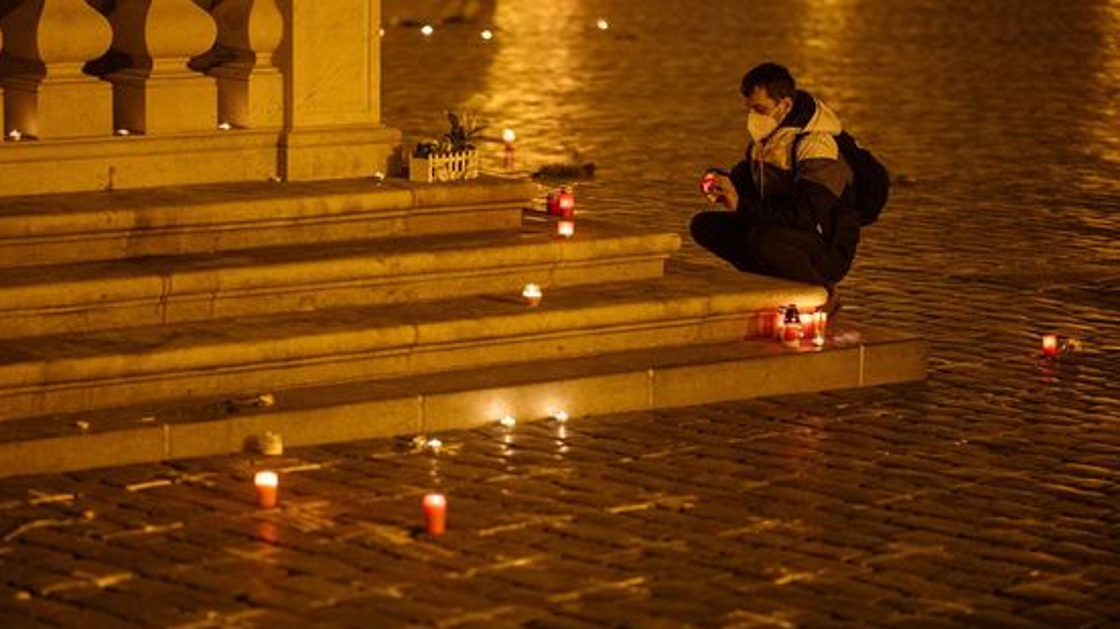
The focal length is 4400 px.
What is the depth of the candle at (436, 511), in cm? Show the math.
Opposite edges: (435, 492), (435, 536)
Real span ≈ 14.1 cm
Span in the image = 536 − 492 = 44 px
Distance from the camera = focal length × real span ÷ span in the image = 4400 × 14.1 ÷ 44 = 1410.0 cm
